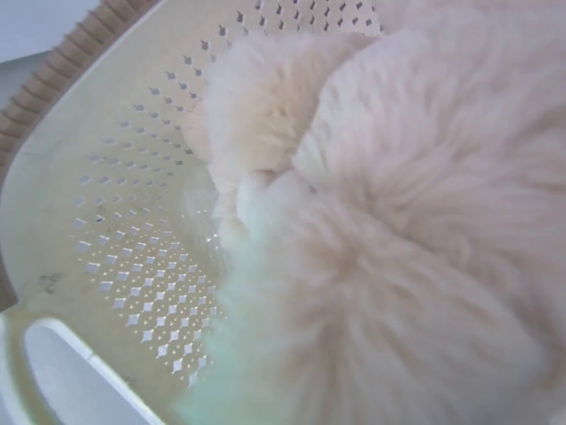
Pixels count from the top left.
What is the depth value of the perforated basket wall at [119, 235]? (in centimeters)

18.2 centimeters

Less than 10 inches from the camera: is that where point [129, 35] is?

Yep

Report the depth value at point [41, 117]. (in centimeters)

13.8 centimeters

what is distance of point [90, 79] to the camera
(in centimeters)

14.2 centimeters

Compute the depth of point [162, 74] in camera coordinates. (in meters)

0.166 meters

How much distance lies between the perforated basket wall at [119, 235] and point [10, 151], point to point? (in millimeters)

67 millimeters

